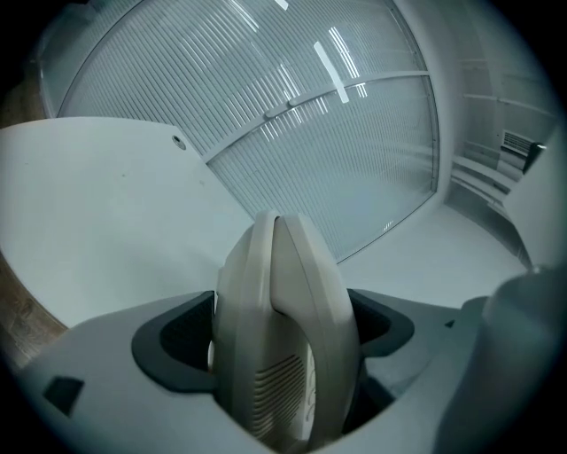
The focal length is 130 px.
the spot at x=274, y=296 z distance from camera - 8 centimeters
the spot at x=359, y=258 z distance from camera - 101 centimeters
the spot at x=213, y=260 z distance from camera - 29 centimeters
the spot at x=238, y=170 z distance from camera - 57 centimeters
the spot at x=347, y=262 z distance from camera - 103 centimeters
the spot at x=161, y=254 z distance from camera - 17 centimeters
